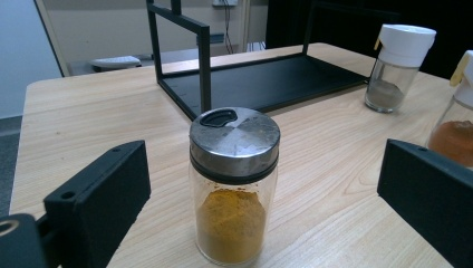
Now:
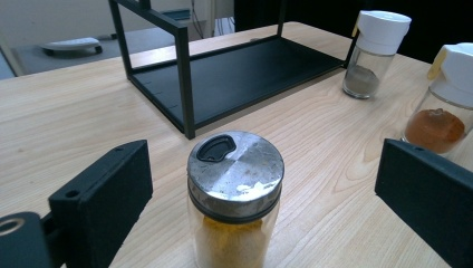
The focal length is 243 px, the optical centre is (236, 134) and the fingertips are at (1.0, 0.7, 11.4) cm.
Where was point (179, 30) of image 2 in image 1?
[201, 29]
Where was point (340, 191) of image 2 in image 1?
[351, 194]
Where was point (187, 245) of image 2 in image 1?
[189, 225]
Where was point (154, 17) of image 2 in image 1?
[183, 20]
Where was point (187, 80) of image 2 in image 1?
[207, 72]
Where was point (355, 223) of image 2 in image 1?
[364, 225]
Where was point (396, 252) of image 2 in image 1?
[408, 258]
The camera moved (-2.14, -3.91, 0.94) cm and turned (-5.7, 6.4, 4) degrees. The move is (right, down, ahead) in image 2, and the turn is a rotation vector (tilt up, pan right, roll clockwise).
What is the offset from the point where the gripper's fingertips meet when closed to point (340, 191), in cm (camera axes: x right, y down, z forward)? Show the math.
In image 1: (351, 194)
Lens distortion: small
With the camera's turn undone = (351, 194) rotated by (5.7, -6.4, -4) degrees = (320, 160)
Disparity in y = 160 - 191 = -31 px
Pixels from centre = 160 - 134 = 26 px
Depth = (focal length × move down - pixels from centre × move ahead) / disparity = (243 × (-3.91) - 26 × 0.94) / (-31) = (-950.13 - 24.44) / (-31) = -974.57 / (-31) = 31.4 cm
Right of the camera ≈ 13.6 cm
Down from the camera ≈ 7.4 cm
From the fingertips = (right, down, depth) - fingertips = (13.6, 7.4, 31.4) - (1.0, 0.7, 11.4) = (12.6, 6.7, 20.0) cm
Would closing now pinch that exact spot? no
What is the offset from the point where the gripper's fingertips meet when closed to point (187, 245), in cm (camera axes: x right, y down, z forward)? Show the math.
In image 1: (189, 225)
Lens distortion: small
With the camera's turn undone = (189, 225) rotated by (5.7, -6.4, -4) degrees = (168, 204)
Disparity in y = 204 - 245 = -41 px
Pixels from centre = 204 - 134 = 70 px
Depth = (focal length × move down - pixels from centre × move ahead) / disparity = (243 × (-3.91) - 70 × 0.94) / (-41) = (-950.13 - 65.8) / (-41) = -1015.93 / (-41) = 24.8 cm
Right of the camera = (x - centre x) × depth / focal length = (187 - 236) × 24.8 / 243 = -5.0 cm
Down from the camera = (y - centre y) × depth / focal length = (245 - 134) × 24.8 / 243 = 11.3 cm
From the fingertips = (right, down, depth) - fingertips = (-5.0, 11.3, 24.8) - (1.0, 0.7, 11.4) = (-6.0, 10.6, 13.4) cm
Would closing now pinch that exact spot? no
